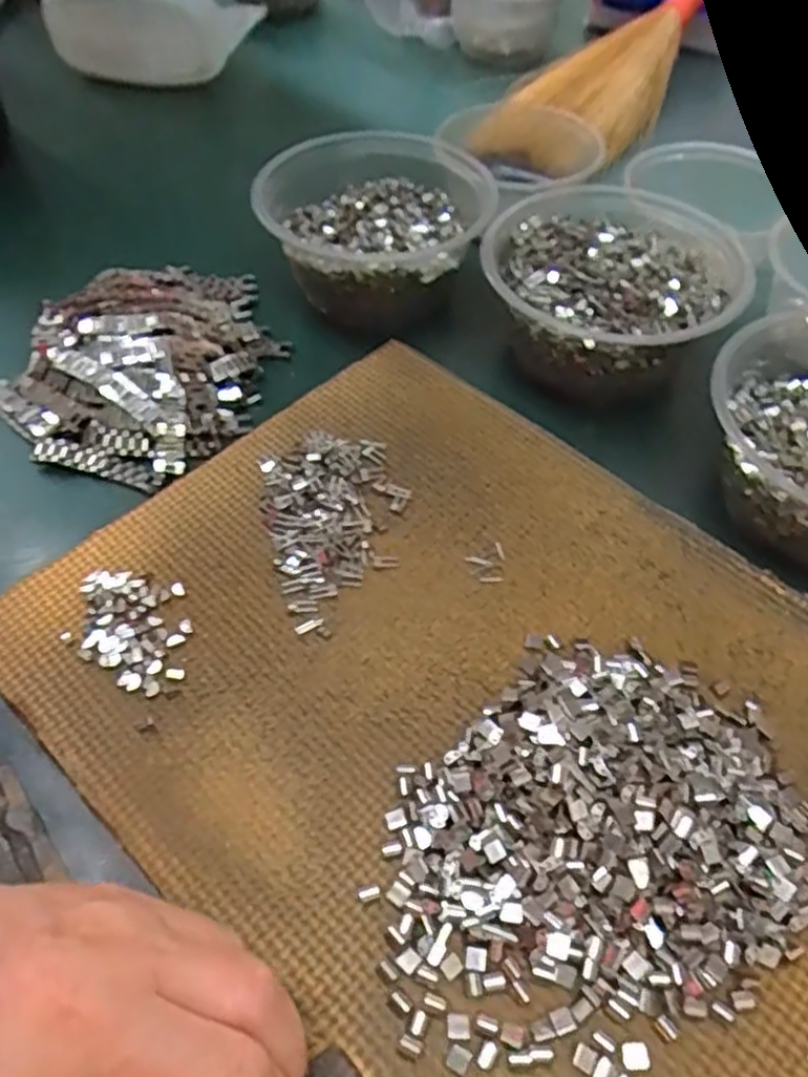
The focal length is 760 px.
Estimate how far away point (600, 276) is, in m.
0.39
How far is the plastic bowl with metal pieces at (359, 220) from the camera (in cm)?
45.0
